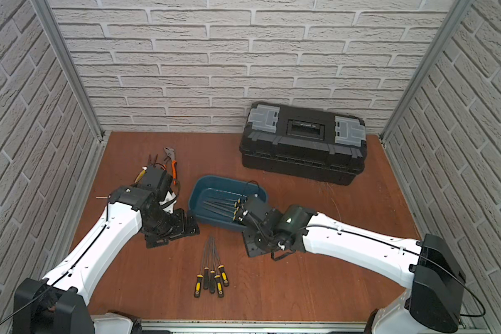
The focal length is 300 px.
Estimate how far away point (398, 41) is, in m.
0.964
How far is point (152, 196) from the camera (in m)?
0.598
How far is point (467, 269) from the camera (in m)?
0.848
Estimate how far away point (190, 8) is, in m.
0.884
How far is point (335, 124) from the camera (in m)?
1.022
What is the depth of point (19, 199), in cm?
79.6
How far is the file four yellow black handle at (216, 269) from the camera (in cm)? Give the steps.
True span ~ 16.2 cm
Endpoints: (212, 241), (221, 297)
Span in pixels = sqrt((221 - 212)**2 + (297 - 241)**2) = 57 px
Depth = focal length * true span / span in pixels = 300 * 16.2 / 57 = 85.3 cm
